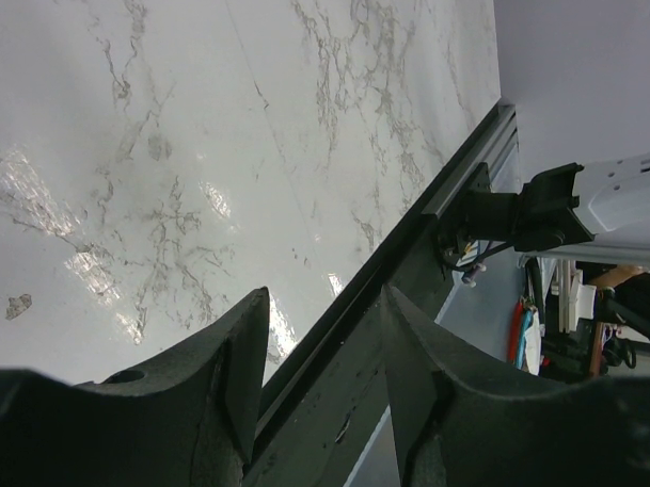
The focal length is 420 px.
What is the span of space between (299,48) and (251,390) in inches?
9.56

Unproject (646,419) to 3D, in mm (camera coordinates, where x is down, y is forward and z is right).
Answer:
(13, 31, 25)

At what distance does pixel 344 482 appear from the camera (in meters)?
0.366

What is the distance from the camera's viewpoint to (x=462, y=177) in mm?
540

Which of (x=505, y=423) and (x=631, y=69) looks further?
(x=631, y=69)

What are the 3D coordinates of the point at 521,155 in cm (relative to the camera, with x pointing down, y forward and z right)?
(-16.6, 77.7, 36.8)

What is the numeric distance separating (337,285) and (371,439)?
0.170 metres

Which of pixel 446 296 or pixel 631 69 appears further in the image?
pixel 631 69

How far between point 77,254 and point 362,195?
0.233 m

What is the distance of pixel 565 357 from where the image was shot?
3.334 meters

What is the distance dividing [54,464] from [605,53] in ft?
2.599

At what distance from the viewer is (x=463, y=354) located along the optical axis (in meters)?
0.086

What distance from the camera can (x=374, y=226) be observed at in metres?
0.383

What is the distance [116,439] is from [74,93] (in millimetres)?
174

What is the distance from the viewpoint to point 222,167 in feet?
0.792

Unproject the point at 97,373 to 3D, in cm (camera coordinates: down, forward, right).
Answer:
(6.1, 19.4, -10.6)

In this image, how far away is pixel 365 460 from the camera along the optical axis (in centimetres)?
39.6

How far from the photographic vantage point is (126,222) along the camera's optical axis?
199 mm

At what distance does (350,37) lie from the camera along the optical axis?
1.081 feet

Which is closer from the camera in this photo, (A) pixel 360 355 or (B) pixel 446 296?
(A) pixel 360 355

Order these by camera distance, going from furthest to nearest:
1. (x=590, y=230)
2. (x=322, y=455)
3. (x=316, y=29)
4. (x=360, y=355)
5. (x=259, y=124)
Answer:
(x=590, y=230) → (x=360, y=355) → (x=322, y=455) → (x=316, y=29) → (x=259, y=124)

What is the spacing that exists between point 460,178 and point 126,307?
0.445 m

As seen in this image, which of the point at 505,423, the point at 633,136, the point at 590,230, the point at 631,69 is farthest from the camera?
the point at 633,136
